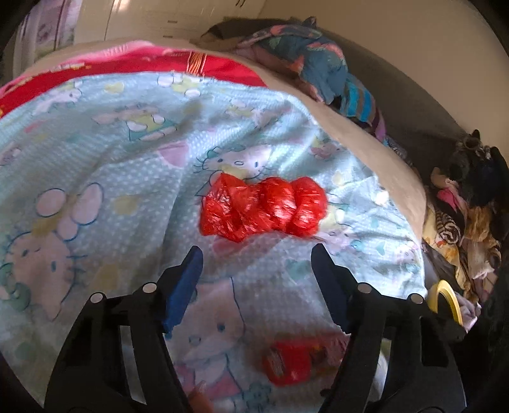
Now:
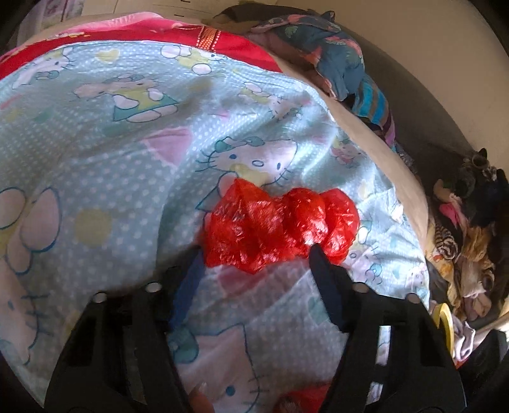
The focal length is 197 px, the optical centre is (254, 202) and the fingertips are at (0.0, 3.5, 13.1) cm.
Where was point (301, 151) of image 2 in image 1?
[276, 151]
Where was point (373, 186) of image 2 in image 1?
[350, 175]
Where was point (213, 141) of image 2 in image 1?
[205, 150]
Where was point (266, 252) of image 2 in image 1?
[246, 223]
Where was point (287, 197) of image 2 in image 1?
[261, 184]
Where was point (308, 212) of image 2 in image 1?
[276, 192]
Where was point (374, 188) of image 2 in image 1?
[352, 177]
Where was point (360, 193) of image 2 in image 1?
[334, 181]
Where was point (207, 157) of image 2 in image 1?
[201, 162]
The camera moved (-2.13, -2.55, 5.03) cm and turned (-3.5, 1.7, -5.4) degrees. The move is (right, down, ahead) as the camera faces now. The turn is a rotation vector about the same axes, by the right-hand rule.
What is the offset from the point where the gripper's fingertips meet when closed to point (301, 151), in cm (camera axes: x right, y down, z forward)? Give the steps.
In image 1: (276, 151)
Lens distortion: small
Corrected for the turn = (276, 151) rotated by (3.5, -1.7, 5.4) degrees = (276, 140)
Disparity in x = 276 - 301 = -25 px
Pixels from centre = 276 - 254 = 22 px
Depth = (focal length * move right - pixels from centre * move ahead) / disparity = (197 * (-2.13) - 22 * 5.03) / (-25) = (-419.61 - 110.66) / (-25) = -530.27 / (-25) = 21.2 cm
Right of the camera ~ 5.3 cm
Down from the camera ~ -5.8 cm
Offset = (right, down, depth) - fingertips = (5.3, -5.8, 21.2) - (0.0, 3.5, 13.1) = (5.3, -9.3, 8.1) cm
If I closed now, would that point be between the fingertips? no
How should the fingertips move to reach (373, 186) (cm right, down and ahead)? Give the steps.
In image 1: (350, 175)
Lens distortion: too large to triangulate
Depth by eye ~ 27.6 cm
Right of the camera ~ 19.2 cm
Down from the camera ~ -2.6 cm
Offset = (right, down, depth) - fingertips = (19.2, -2.6, 27.6) - (0.0, 3.5, 13.1) = (19.2, -6.1, 14.5) cm
If I closed now, would that point be between the fingertips? no
